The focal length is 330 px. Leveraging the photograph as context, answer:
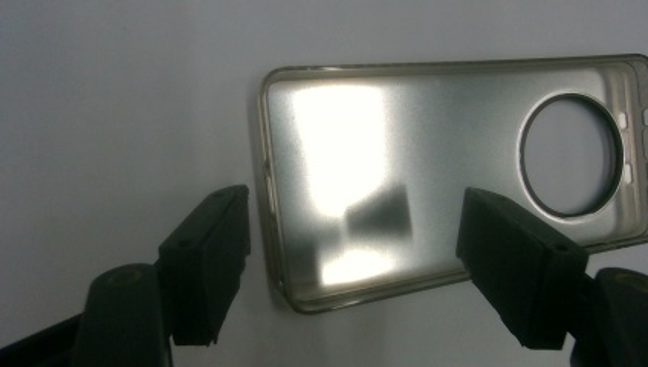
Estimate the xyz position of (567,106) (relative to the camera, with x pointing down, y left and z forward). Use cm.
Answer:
(-3.4, -10.8, 14.6)

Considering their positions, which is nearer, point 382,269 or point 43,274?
point 43,274

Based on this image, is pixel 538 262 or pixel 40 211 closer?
pixel 538 262

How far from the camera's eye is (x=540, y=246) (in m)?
0.066

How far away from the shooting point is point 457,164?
13.3 centimetres

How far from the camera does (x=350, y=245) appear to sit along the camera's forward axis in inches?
4.82

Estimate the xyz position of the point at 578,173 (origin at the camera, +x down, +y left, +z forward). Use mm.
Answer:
(-4, -115, 149)

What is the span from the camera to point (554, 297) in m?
0.065

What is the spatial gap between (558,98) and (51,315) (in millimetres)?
205

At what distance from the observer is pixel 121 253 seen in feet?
0.338

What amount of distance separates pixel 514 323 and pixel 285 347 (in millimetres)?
77

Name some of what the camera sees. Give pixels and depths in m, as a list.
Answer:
- case [427,144]: 0.129 m

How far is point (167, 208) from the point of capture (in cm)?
10.6

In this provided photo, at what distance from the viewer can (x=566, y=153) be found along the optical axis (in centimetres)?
14.7

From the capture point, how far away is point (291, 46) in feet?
0.377

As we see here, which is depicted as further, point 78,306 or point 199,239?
point 78,306

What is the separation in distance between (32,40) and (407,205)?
0.131 meters

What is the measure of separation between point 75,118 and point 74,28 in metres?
0.027
